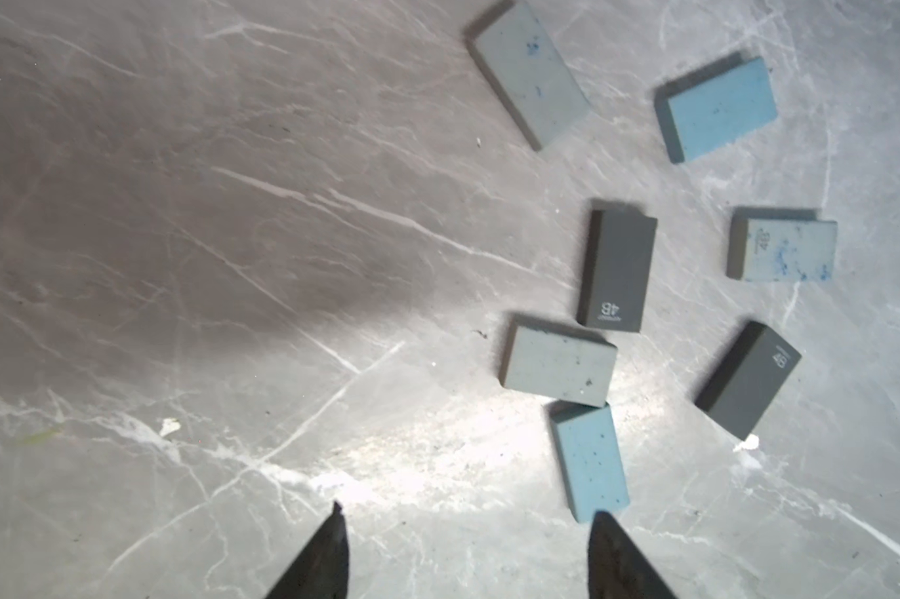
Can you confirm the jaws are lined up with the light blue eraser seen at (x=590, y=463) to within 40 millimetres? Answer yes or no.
no
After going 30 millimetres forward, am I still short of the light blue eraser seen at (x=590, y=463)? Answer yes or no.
yes
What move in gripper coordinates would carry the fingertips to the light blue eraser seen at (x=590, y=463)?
right by 50 millimetres, down by 57 millimetres and forward by 72 millimetres
